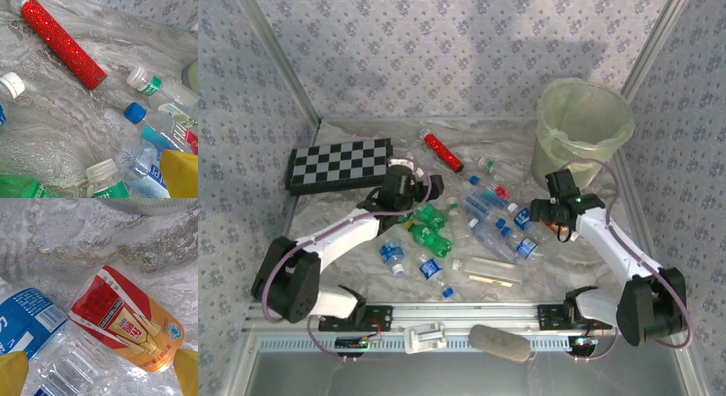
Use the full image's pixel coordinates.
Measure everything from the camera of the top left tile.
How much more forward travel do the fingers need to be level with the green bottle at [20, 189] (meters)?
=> 0.030 meters or so.
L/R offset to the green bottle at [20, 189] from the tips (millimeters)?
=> About 54 millimeters left, I think.
